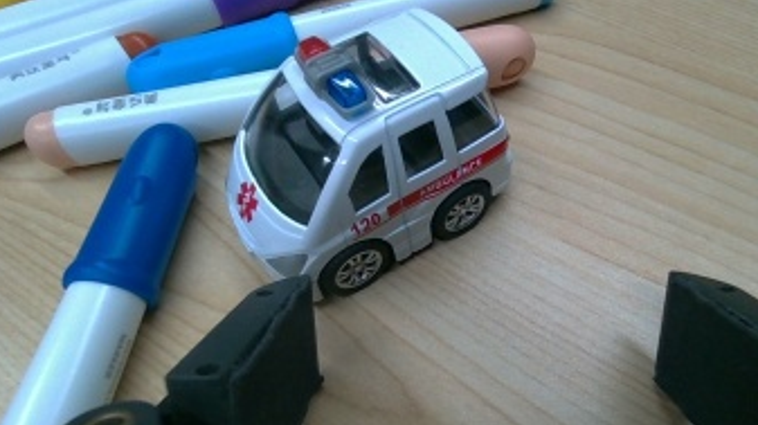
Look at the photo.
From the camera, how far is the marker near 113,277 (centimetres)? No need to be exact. 10
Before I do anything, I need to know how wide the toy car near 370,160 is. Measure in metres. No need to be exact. 0.06
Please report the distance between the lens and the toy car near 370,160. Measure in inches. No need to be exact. 4
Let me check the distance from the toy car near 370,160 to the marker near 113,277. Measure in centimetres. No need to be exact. 6
